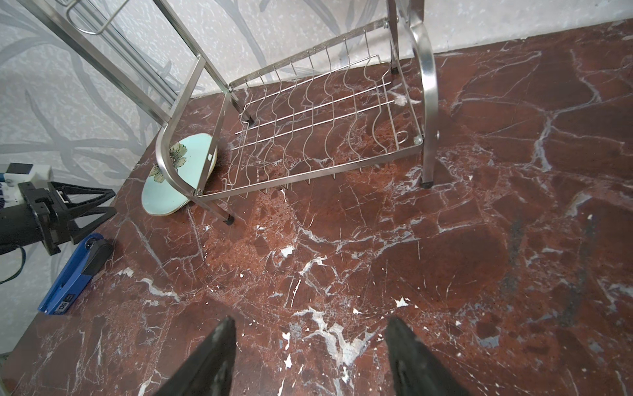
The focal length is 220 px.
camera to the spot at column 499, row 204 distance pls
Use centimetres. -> 25
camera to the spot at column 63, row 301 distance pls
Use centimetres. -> 43
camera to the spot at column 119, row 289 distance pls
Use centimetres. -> 42
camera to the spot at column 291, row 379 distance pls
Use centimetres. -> 25
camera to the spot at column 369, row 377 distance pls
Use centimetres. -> 22
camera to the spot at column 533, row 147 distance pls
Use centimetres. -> 26
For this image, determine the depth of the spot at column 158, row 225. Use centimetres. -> 46
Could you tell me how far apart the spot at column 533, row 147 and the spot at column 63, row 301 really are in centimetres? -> 80
